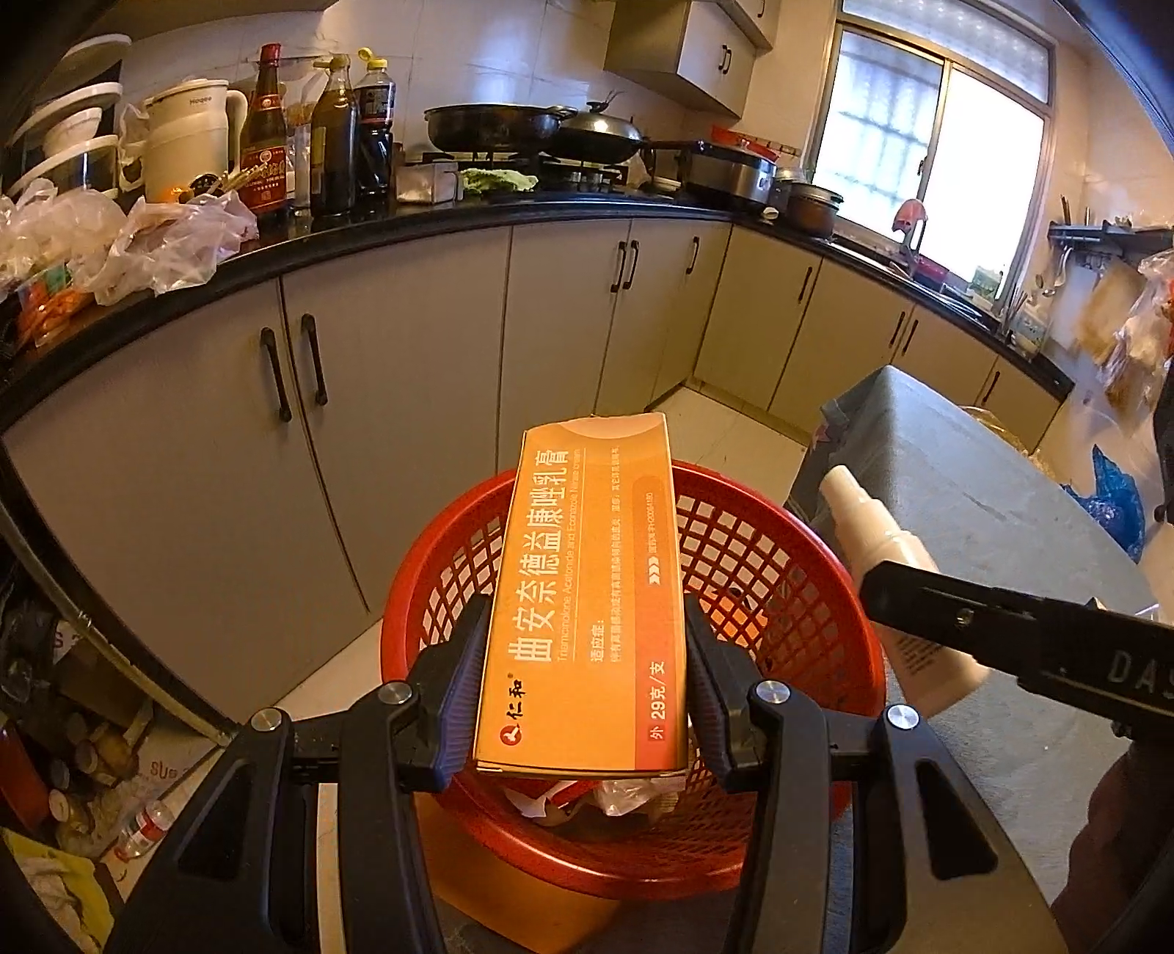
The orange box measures 1.8 inches across.
